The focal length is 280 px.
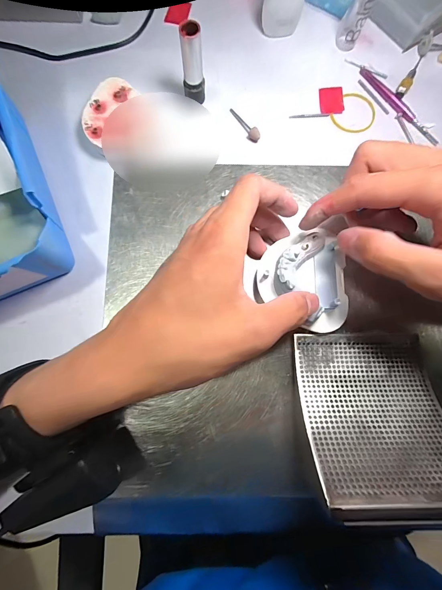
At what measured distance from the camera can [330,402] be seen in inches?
7.68

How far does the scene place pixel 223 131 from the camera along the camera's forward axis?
251mm

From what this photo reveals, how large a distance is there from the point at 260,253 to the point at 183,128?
13.6cm

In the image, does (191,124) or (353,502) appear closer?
(353,502)

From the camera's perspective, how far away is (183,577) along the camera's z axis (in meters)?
0.227

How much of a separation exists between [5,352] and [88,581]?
0.335 meters

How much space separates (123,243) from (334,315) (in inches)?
7.00

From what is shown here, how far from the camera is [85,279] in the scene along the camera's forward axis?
0.735 feet

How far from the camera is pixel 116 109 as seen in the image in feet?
0.774

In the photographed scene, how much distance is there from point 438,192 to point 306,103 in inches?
7.07

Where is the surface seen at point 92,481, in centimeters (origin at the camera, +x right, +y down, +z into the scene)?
(-7.4, 10.7, 15.8)

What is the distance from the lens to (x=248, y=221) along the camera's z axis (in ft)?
0.525

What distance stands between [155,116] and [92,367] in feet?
0.724

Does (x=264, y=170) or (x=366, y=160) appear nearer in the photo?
(x=366, y=160)

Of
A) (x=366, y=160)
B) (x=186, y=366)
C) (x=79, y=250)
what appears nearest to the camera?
(x=186, y=366)

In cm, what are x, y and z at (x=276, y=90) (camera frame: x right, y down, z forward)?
(5.3, -19.4, 26.3)

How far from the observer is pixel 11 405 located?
0.134 metres

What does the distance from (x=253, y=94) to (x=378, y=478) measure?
31.7cm

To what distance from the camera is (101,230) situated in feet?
0.762

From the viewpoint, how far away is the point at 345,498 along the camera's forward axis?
0.151 m

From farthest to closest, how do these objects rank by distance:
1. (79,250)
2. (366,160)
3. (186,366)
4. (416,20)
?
(416,20) > (79,250) > (366,160) > (186,366)

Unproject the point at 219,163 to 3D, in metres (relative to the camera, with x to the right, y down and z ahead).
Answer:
(-0.001, -0.117, 0.245)

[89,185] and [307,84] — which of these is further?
[307,84]
